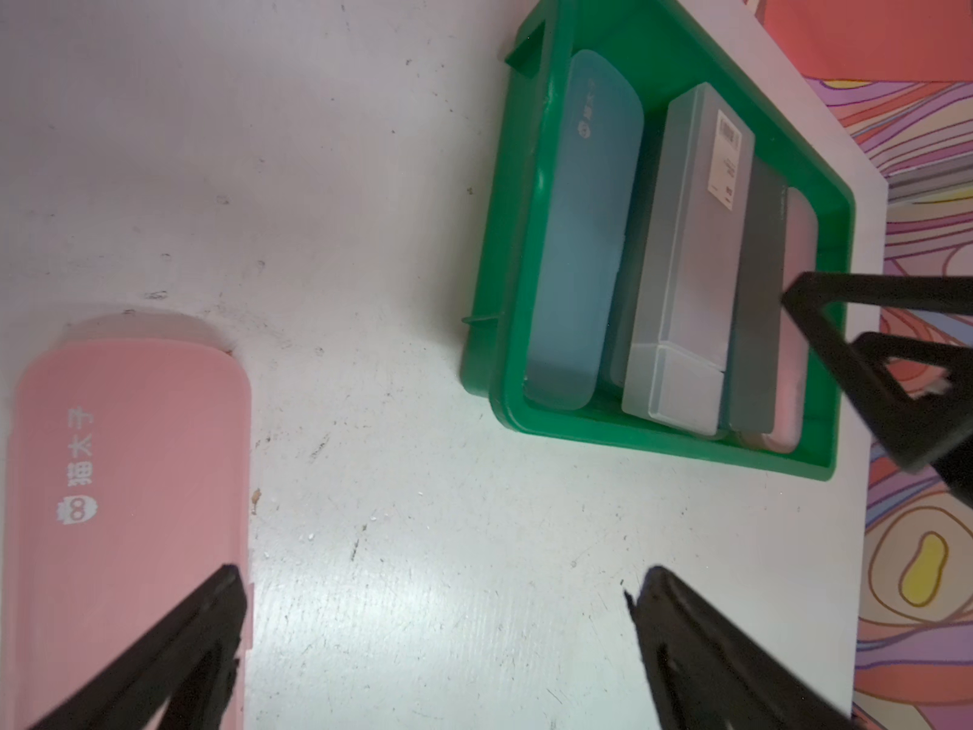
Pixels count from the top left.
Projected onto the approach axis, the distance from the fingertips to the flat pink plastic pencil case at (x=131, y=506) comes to 5.1 centimeters.
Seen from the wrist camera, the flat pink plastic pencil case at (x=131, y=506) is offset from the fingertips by 11.6 centimeters to the left.
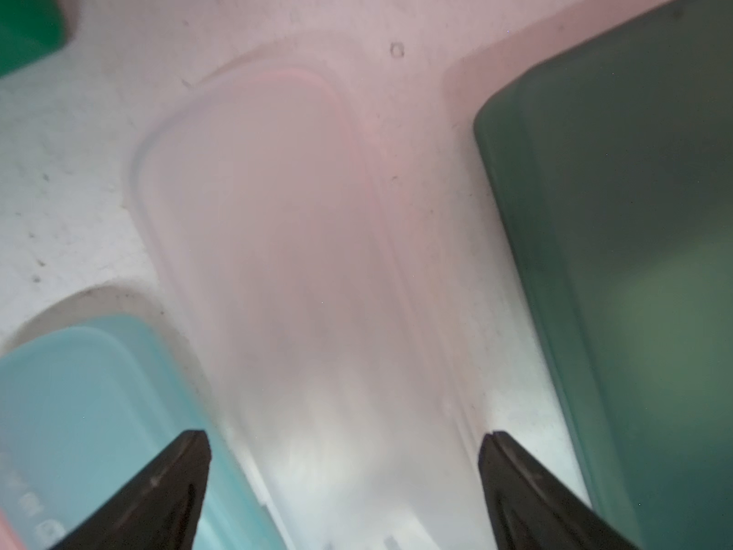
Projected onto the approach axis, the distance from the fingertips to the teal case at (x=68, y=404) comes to 1.3 centimeters.
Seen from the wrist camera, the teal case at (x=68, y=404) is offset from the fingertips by 10.0 centimeters to the left.
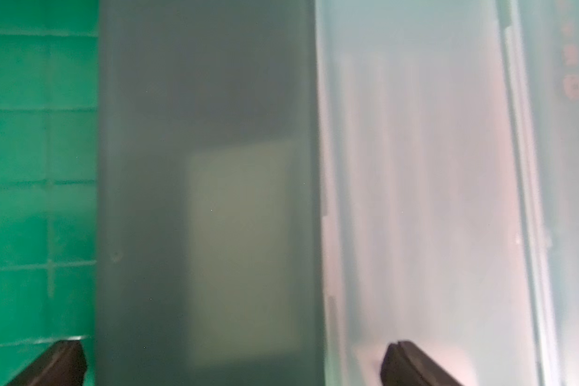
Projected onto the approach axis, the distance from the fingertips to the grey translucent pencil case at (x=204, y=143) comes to 3.1 centimeters.
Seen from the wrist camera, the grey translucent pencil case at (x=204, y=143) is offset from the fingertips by 1.4 centimeters to the left.
